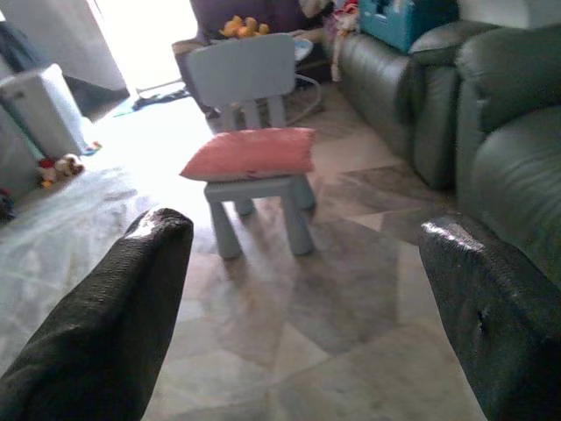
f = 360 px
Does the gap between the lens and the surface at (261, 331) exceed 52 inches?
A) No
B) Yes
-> A
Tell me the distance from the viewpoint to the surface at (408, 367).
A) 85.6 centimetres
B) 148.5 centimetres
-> A
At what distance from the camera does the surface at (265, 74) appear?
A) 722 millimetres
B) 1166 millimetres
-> B
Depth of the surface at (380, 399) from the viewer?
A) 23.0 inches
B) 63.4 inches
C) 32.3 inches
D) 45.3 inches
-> C
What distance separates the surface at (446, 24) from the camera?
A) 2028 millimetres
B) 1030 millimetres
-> B
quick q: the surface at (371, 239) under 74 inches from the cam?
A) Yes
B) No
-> A
